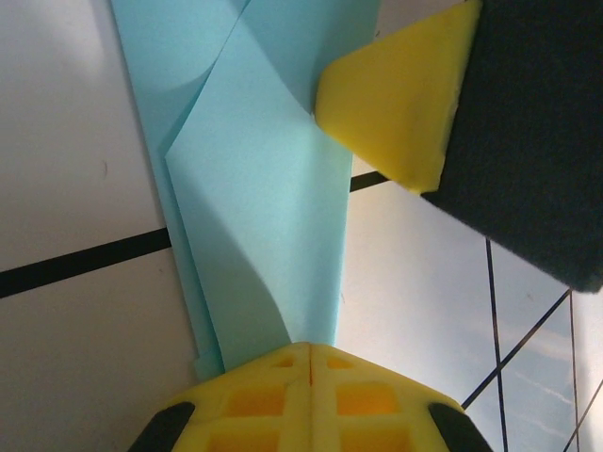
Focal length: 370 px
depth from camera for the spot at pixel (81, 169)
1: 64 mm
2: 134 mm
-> 1: 64 mm
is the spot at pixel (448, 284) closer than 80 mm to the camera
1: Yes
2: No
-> 2: No
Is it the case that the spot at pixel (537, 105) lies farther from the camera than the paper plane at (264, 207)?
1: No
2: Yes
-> 1: No
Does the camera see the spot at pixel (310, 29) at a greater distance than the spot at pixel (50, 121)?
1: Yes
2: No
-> 1: Yes
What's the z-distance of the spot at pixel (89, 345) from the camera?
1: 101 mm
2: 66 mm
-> 2: 66 mm
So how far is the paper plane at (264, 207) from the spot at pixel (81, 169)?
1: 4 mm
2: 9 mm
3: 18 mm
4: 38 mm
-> 4: 38 mm
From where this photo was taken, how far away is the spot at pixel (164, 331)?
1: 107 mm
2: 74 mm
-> 2: 74 mm
